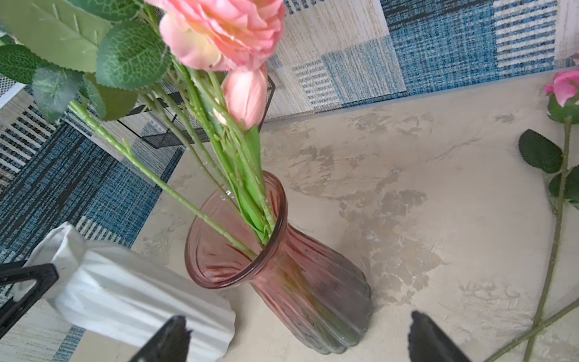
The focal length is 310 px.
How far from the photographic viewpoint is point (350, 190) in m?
0.48

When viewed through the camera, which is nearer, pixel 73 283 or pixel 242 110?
pixel 242 110

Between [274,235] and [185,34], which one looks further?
[274,235]

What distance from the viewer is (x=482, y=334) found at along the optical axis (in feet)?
1.01

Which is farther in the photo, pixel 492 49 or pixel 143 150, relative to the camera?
pixel 143 150

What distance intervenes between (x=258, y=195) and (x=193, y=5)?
0.15m

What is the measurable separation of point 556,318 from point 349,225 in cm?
24.0

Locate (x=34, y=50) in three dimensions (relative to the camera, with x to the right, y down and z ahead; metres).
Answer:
(-0.147, -0.071, 0.178)

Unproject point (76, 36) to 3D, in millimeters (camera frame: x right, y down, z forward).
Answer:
(-128, -82, 183)

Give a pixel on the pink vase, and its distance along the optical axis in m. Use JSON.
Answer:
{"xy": [298, 318], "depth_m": 0.304}

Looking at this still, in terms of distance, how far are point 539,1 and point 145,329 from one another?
0.61 meters

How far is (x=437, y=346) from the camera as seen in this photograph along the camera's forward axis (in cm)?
7.9

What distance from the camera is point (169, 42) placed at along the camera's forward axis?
13.5 cm

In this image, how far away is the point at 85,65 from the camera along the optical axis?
0.633 feet

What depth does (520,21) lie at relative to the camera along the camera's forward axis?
0.40 metres

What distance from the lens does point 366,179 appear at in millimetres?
477

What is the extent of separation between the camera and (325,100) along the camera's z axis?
0.63 metres

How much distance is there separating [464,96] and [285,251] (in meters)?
0.39
